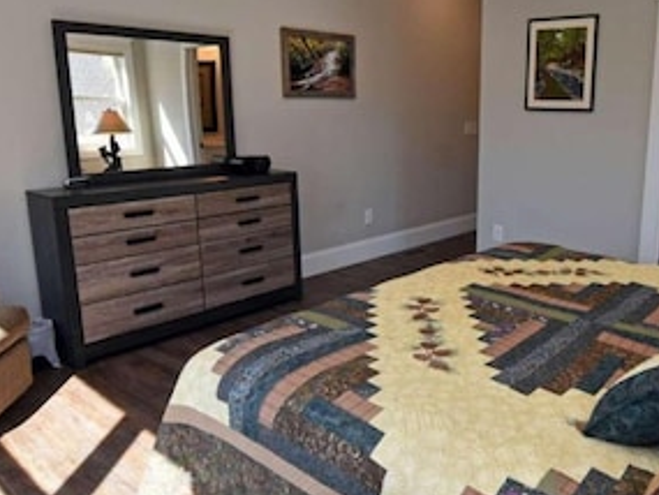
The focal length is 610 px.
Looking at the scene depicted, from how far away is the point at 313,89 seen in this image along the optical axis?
15.5 feet

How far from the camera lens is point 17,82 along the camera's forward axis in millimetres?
3542

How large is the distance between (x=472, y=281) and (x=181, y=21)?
106 inches

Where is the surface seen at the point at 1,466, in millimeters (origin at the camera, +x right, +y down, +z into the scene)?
(-1189, 821, 2672)

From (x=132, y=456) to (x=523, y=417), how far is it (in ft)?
5.81

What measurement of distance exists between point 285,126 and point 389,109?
1087 mm

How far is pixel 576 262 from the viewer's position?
8.55ft

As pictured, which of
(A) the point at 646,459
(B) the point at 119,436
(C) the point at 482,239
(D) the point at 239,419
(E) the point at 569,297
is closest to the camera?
(A) the point at 646,459

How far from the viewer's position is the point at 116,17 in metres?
3.81

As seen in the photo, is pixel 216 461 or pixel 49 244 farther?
pixel 49 244

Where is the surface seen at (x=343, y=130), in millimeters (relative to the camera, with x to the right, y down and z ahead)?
(160, -953, 4988)

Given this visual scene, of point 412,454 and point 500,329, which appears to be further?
point 500,329

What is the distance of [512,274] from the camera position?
97.9 inches

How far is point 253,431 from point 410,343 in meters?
0.50

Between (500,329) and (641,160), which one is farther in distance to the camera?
(641,160)

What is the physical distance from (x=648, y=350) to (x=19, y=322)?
8.64 ft

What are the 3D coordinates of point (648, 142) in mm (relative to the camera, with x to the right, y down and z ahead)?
(2021, -663, 3488)

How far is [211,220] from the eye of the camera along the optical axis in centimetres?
386

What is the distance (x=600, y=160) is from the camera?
3.77 meters

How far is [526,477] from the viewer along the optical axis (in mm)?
1212

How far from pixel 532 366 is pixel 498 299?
55 centimetres

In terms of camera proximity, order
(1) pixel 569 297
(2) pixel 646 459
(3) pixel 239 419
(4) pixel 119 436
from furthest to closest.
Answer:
(4) pixel 119 436
(1) pixel 569 297
(3) pixel 239 419
(2) pixel 646 459

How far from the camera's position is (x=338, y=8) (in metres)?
4.74
